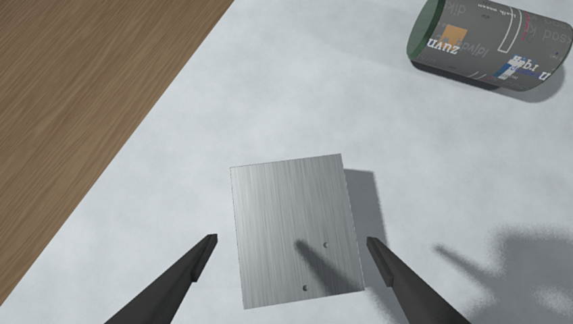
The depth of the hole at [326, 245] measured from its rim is 3 millimeters.
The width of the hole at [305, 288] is 4 millimeters.
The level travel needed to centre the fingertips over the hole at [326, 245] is 30 millimeters.
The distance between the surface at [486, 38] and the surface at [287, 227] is 238 millimeters.
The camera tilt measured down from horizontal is 78 deg.
